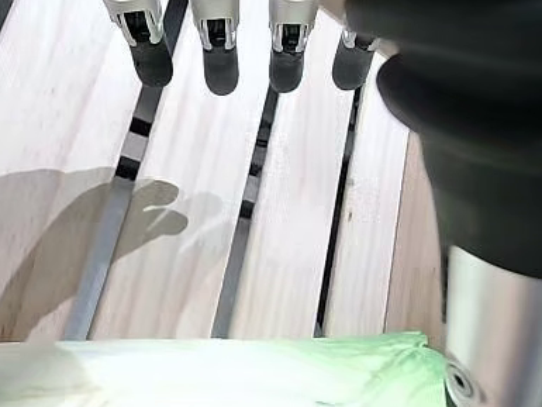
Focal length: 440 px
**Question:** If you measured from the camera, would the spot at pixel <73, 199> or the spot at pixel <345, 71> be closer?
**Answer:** spot at pixel <345, 71>

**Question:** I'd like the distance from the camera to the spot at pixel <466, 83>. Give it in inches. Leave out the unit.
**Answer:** 2.1

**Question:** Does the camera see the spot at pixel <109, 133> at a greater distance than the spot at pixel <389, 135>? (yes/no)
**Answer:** No

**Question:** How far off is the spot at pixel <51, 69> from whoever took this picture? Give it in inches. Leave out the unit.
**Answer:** 7.5

